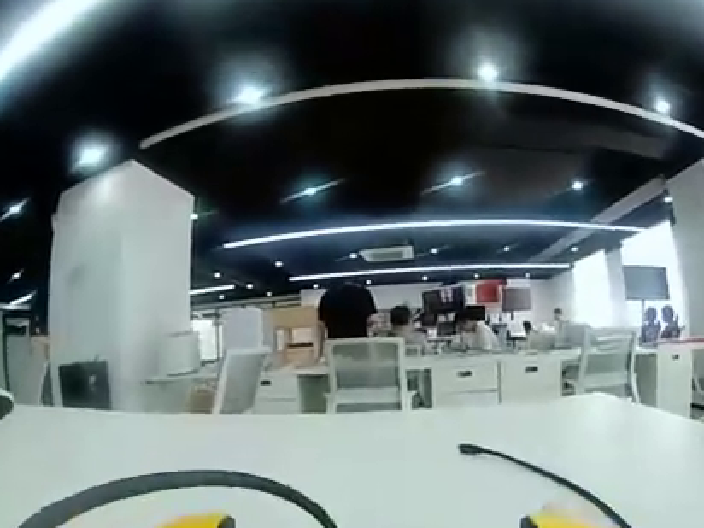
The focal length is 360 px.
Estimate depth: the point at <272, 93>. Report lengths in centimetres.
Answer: 276.2 cm
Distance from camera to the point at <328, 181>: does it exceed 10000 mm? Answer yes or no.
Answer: no
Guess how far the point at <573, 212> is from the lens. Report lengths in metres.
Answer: 4.878 m
